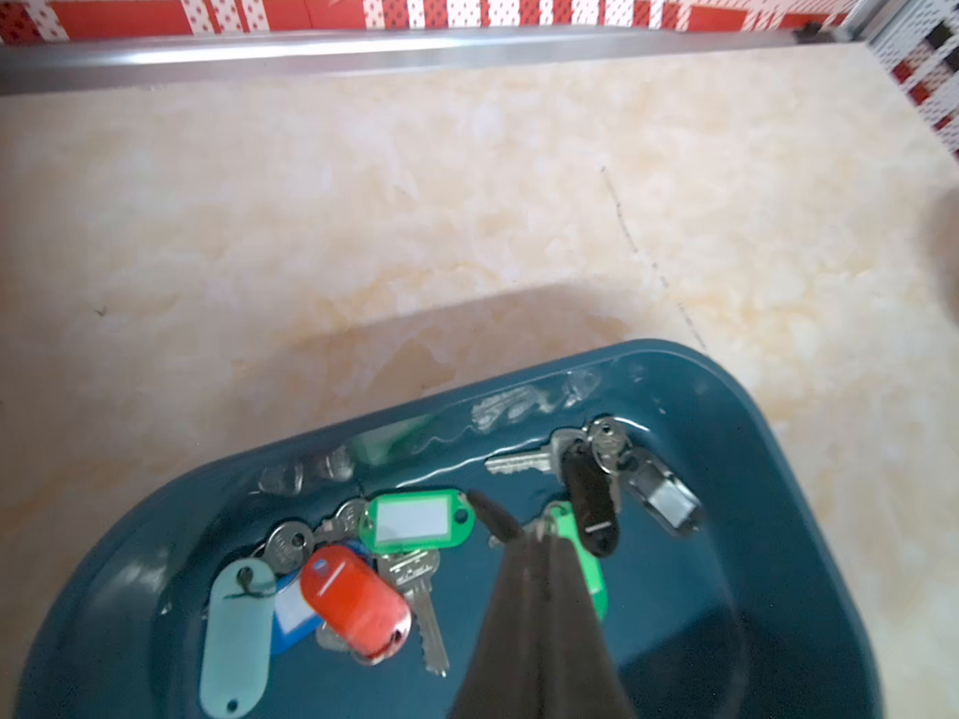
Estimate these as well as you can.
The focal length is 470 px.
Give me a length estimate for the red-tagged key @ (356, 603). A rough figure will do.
5 centimeters
